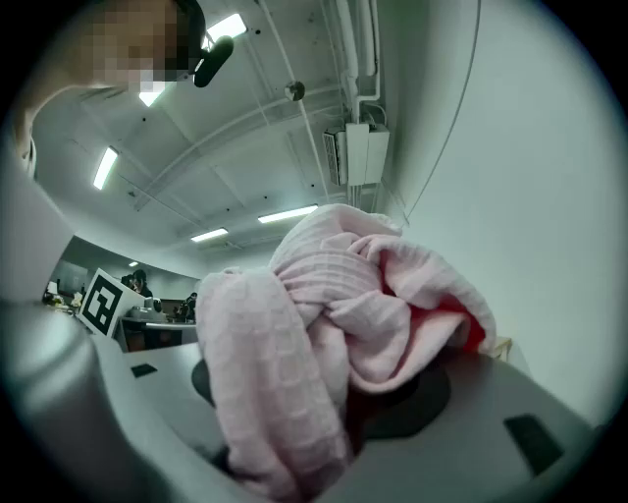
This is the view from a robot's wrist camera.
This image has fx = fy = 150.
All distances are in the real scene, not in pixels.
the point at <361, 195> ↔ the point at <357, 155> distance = 4.2 feet.
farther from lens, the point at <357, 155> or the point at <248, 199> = The point at <248, 199>.
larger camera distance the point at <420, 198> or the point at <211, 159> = The point at <211, 159>.
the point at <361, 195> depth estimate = 9.6 feet.
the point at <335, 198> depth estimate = 10.0 feet.
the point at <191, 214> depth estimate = 10.4 feet.
